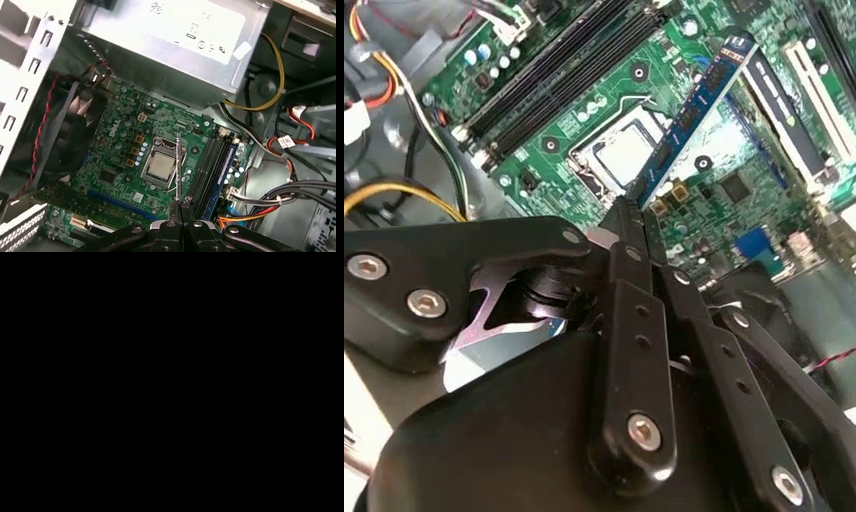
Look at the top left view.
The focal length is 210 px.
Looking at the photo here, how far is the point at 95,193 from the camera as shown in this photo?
296 mm

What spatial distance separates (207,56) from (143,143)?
16.6 centimetres

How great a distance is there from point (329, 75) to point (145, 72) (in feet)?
0.76

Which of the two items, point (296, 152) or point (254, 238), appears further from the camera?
point (296, 152)

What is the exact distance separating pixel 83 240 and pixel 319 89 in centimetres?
36.8

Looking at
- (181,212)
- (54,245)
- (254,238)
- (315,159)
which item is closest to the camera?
(254,238)

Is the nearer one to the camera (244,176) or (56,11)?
(56,11)

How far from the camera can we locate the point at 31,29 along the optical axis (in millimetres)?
275

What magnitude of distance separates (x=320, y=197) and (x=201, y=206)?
0.479 ft

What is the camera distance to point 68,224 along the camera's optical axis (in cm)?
29.9

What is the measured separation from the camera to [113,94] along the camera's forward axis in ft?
0.99

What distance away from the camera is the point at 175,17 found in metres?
0.17

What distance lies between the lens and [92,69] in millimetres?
236

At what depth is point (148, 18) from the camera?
0.17 m

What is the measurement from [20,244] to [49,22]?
257mm

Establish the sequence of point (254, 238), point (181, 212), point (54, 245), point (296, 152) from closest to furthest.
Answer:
point (254, 238) → point (181, 212) → point (296, 152) → point (54, 245)

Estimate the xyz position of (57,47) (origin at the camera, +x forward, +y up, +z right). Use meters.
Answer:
(0.150, 0.059, -0.080)

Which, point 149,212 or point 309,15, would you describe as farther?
point 149,212

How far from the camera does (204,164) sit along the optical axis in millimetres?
302

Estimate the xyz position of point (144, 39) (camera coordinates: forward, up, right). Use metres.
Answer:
(0.166, 0.071, -0.018)

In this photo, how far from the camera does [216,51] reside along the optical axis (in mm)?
167

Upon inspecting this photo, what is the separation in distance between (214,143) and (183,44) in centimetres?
17.1

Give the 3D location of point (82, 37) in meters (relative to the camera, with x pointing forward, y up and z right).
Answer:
(0.178, 0.079, -0.073)
